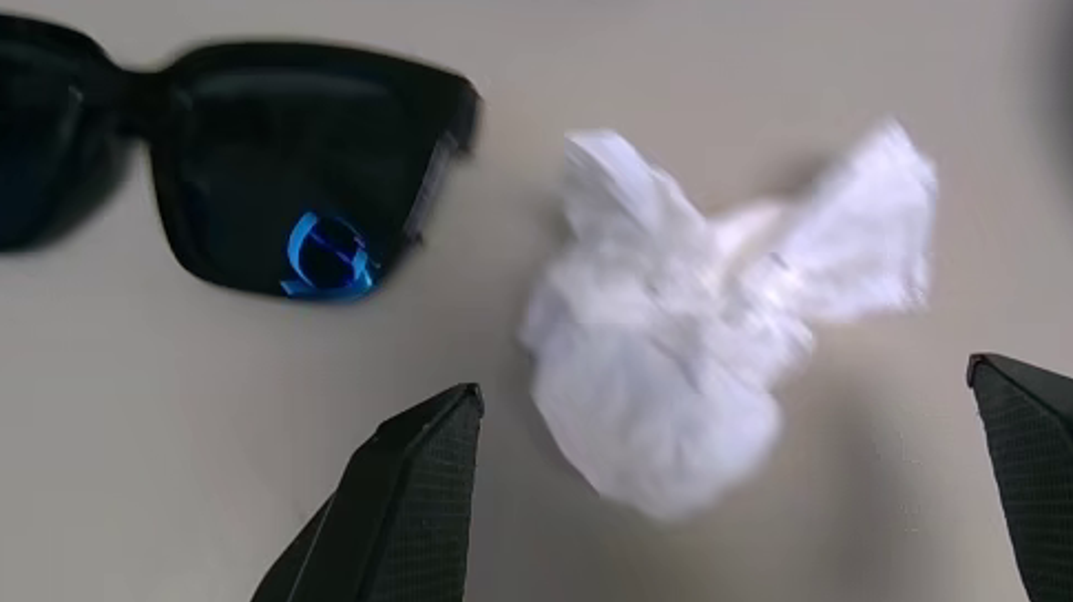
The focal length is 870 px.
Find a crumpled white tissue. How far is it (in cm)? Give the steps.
Position in the image: (704, 315)
Endpoints: (520, 328), (865, 318)
Span in the image = √((865 − 520)² + (328 − 318)²) = 345 px
Actual span ≈ 6.9 cm
Distance from the camera = focal length × actual span ÷ span in the image = 870 × 6.9 ÷ 345 = 17.4 cm
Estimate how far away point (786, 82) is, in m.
0.204
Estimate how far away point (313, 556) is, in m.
0.087
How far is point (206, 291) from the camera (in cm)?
18.7
